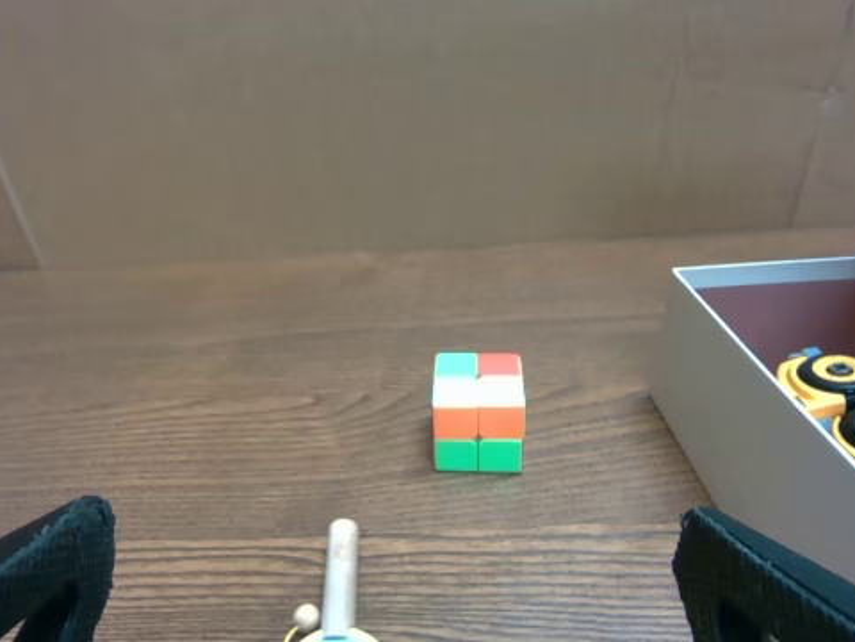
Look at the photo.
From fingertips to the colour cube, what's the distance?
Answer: around 22.9 cm
